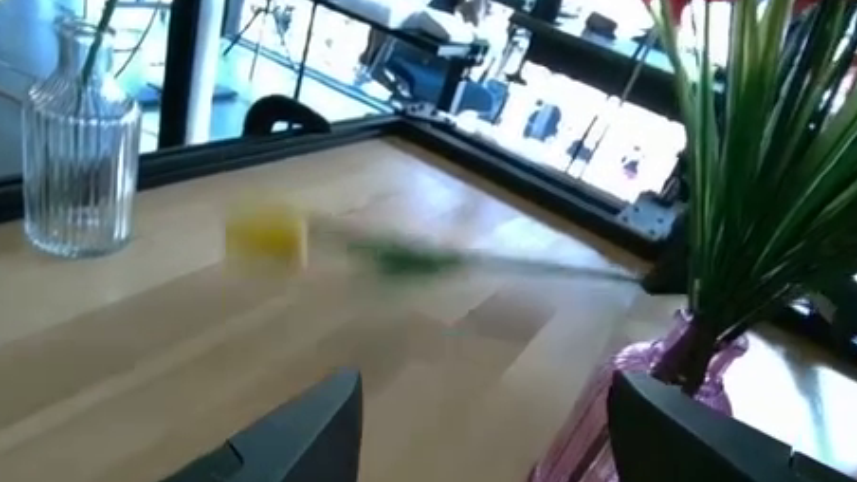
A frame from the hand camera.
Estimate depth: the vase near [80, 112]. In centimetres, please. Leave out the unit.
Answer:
33.1
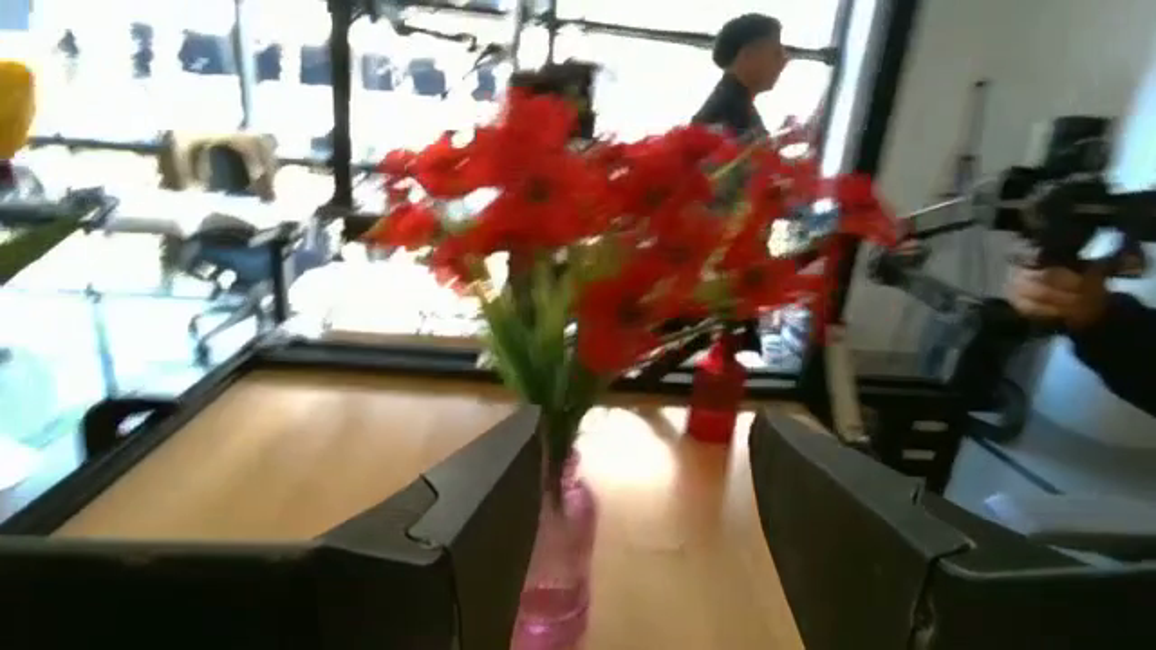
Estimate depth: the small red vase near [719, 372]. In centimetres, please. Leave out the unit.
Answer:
67.2
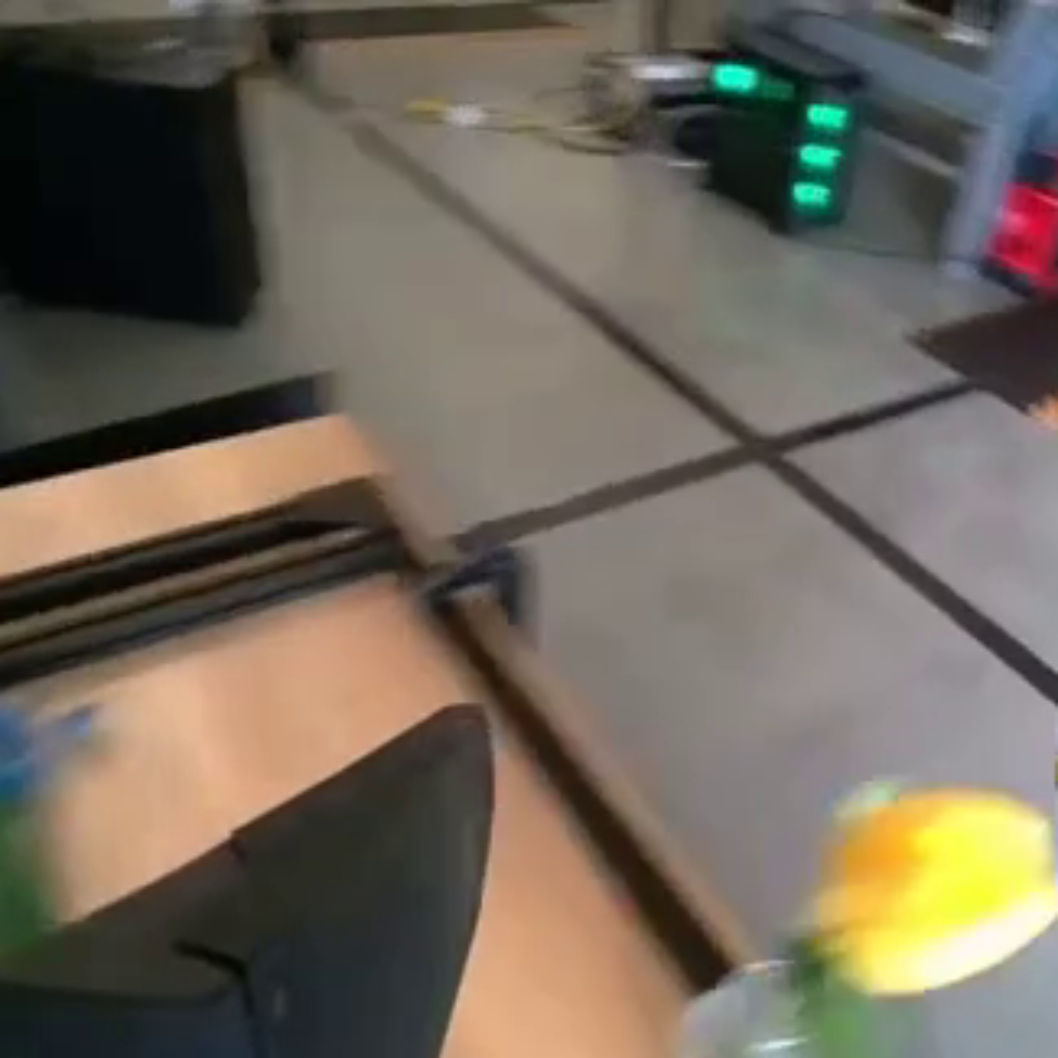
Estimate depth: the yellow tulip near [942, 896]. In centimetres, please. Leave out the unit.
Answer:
17.7
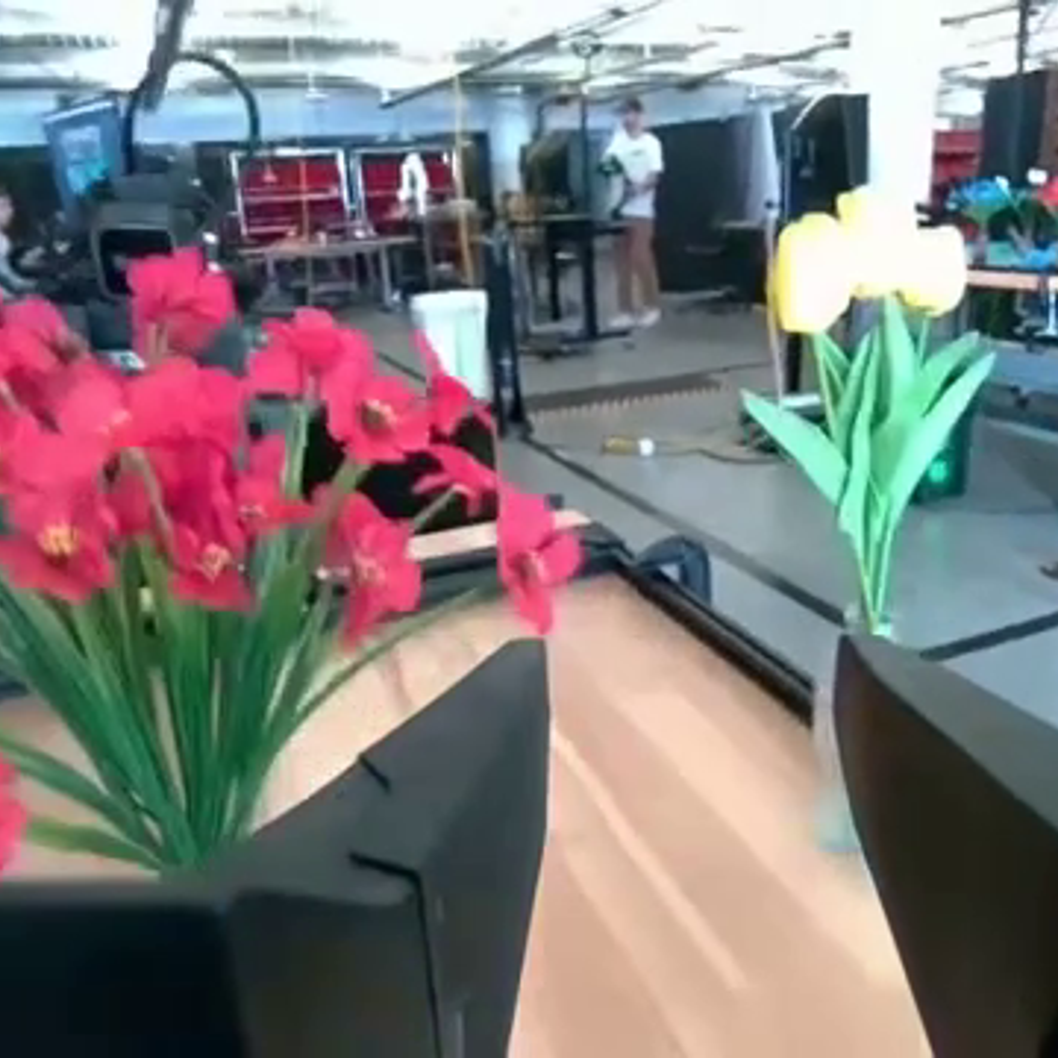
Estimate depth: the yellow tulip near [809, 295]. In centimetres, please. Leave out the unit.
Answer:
38.8
